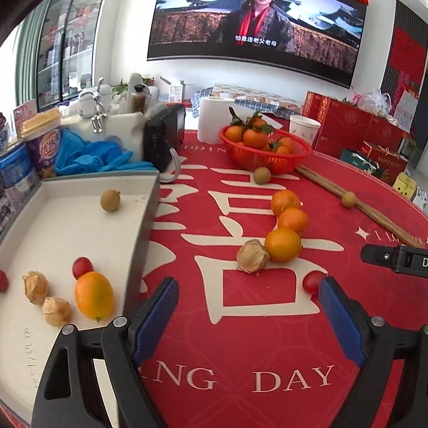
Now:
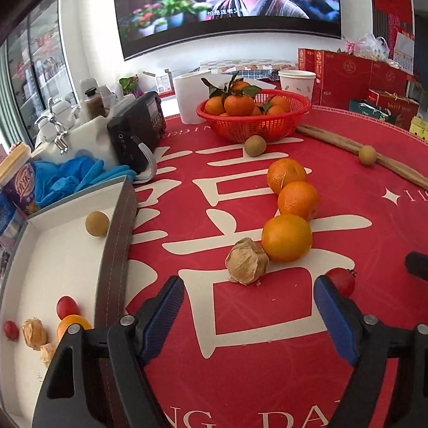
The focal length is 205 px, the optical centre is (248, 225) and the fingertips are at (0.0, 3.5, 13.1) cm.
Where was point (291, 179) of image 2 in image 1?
[290, 205]
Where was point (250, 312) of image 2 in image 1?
[250, 293]
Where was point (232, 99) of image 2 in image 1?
[252, 133]
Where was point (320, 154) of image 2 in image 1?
[311, 192]
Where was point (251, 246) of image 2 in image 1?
[259, 245]
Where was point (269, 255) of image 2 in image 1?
[270, 255]
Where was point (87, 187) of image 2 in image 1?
[113, 171]
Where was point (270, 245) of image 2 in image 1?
[272, 248]
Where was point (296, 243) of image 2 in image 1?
[292, 250]
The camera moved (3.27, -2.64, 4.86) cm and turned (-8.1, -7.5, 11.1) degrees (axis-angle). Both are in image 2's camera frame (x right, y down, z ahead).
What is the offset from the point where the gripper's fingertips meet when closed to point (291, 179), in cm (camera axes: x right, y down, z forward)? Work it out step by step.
Same point in image 1: (290, 205)
Lens distortion: small
Without the rotation = (290, 205) rotated by (8.1, 7.5, -11.1) degrees = (312, 163)
Disparity in x = 312 - 291 = 21 px
Pixels from centre = 312 - 248 = 64 px
Depth = (focal length · move right - pixels from centre · move ahead) / disparity = (205 · 3.27 - 64 · 4.86) / 21 = (670.35 - 311.04) / 21 = 359.31 / 21 = 17.1 cm
Right of the camera ≈ 3.7 cm
Down from the camera ≈ -4.0 cm
Offset = (right, down, depth) - fingertips = (3.7, -4.0, 17.1) - (0.0, 3.5, 13.1) = (3.7, -7.5, 4.0) cm
Would closing now pinch that exact spot? no
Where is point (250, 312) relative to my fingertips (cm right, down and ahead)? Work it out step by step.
Same point in image 1: (250, 293)
Lens distortion: small
Without the rotation = (250, 293) rotated by (8.1, 7.5, -11.1) degrees = (286, 259)
Disparity in y = 259 - 312 = -53 px
Pixels from centre = 259 - 225 = 34 px
Depth = (focal length · move down - pixels from centre · move ahead) / disparity = (205 · (-2.64) - 34 · 4.86) / (-53) = (-541.2 - 165.24) / (-53) = -706.44 / (-53) = 13.3 cm
Right of the camera ≈ 0.1 cm
Down from the camera ≈ 6.0 cm
Offset = (right, down, depth) - fingertips = (0.1, 6.0, 13.3) - (0.0, 3.5, 13.1) = (0.1, 2.5, 0.2) cm
Would closing now pinch that exact spot? no
